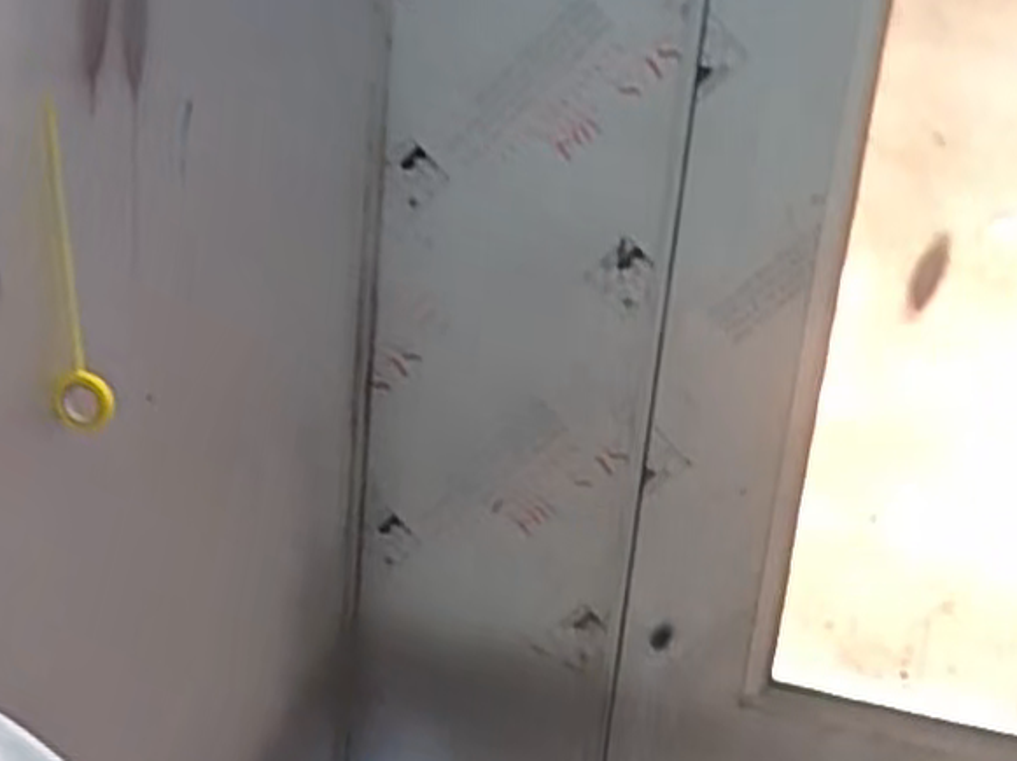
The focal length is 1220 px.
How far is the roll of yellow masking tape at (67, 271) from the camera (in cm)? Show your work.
Opposite edges: (54, 108), (65, 424)
Real span ≈ 28.3 cm
Apparent span = √((65 − 54)² + (424 − 108)²) = 316 px
Distance = focal length × real span ÷ apparent span = 1220 × 28.3 ÷ 316 = 109.3 cm
